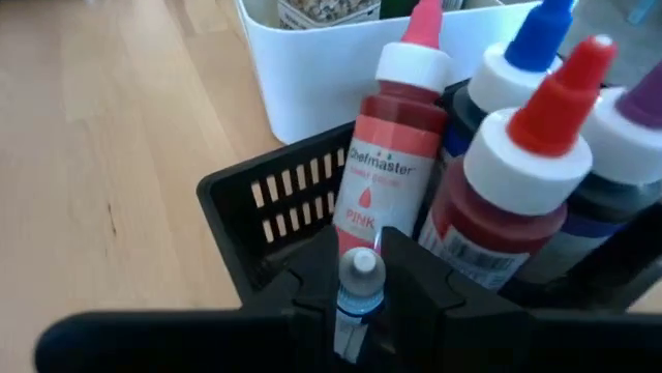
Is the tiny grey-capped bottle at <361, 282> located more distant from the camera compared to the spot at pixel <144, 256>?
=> Nope.
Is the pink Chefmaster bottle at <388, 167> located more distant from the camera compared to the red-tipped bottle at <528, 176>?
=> Yep.
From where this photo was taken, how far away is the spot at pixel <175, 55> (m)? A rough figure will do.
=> Around 0.28 metres.
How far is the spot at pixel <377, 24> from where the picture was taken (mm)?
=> The spot at pixel <377, 24> sits about 157 millimetres away.
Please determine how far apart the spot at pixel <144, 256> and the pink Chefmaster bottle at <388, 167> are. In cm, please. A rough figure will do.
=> It comes to 13 centimetres.
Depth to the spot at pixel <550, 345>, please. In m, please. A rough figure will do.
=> The depth is 0.04 metres.
